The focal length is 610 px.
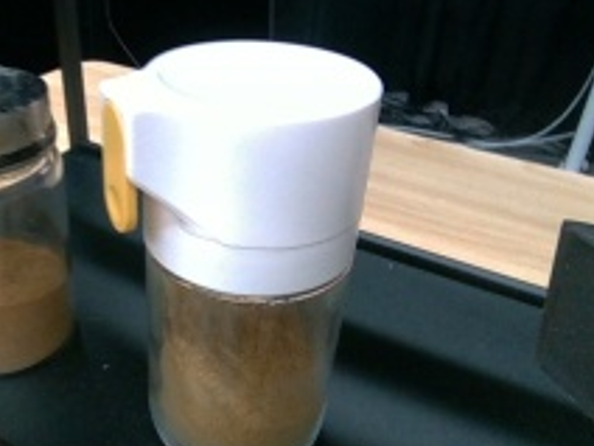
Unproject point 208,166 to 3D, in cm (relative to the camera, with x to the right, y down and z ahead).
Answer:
(-1.9, -1.2, 12.7)

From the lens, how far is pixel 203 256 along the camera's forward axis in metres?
0.141

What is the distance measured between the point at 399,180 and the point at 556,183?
98mm

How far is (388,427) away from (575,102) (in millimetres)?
1874

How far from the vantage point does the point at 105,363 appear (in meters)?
0.225

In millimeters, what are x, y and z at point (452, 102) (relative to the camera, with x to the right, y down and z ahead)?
(496, -398, 2106)

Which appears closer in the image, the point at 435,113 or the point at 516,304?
the point at 516,304

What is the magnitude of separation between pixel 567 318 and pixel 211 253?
2.88 inches

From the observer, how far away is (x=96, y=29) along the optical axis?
139.0 centimetres

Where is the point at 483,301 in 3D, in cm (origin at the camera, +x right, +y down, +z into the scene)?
(7.7, 3.3, 28.0)

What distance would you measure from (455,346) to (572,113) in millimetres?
1847

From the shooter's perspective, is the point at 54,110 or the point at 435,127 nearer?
the point at 54,110

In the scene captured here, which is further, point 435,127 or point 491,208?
point 435,127

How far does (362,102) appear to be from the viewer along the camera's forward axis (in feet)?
0.442

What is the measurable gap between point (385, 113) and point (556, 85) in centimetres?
49.5

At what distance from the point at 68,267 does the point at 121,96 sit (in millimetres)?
115

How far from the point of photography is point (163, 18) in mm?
1369

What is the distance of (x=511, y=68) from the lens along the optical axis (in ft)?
6.487

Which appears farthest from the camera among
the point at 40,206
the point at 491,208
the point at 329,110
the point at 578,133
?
the point at 578,133

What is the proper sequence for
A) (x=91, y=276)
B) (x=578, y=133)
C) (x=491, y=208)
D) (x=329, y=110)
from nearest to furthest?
(x=329, y=110)
(x=91, y=276)
(x=491, y=208)
(x=578, y=133)

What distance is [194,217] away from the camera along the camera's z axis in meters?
0.134

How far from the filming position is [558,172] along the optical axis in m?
0.423

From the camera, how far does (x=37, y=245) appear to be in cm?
19.6
